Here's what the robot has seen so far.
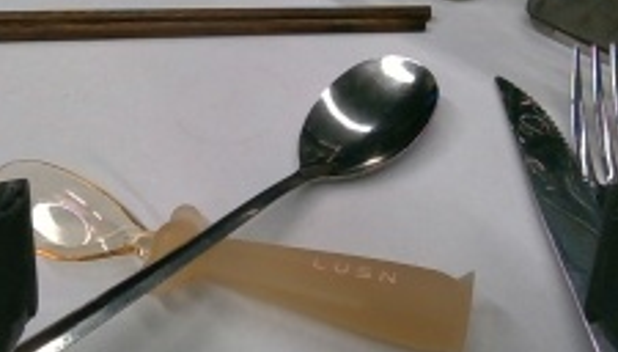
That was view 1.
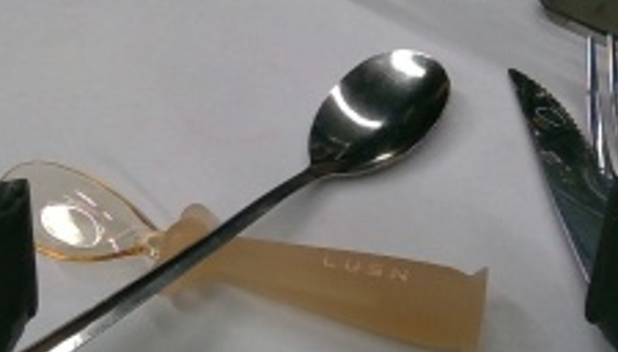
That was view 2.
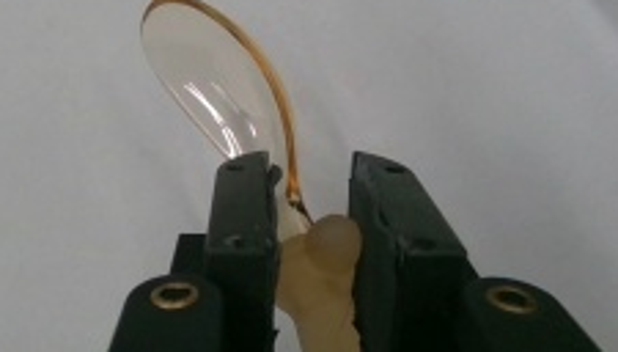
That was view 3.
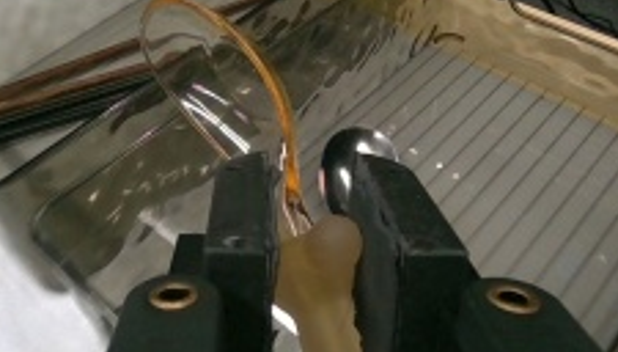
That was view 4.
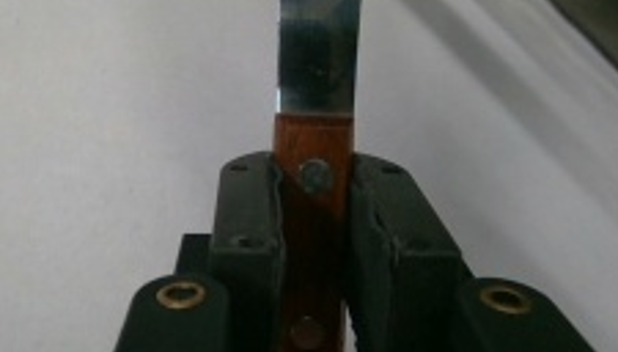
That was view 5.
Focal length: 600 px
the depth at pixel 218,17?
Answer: 6.4 inches
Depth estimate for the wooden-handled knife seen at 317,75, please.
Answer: 3.5 inches
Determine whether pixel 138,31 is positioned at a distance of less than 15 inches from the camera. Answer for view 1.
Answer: Yes
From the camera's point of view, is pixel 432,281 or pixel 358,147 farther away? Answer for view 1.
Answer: Pixel 358,147
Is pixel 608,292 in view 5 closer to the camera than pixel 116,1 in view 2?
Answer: Yes
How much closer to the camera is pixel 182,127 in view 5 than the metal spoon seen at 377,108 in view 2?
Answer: 1.0 inches
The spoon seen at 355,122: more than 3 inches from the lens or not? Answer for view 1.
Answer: Yes
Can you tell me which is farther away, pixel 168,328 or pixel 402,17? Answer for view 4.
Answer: Pixel 402,17
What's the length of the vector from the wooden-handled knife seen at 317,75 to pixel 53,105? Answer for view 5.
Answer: 3.8 inches
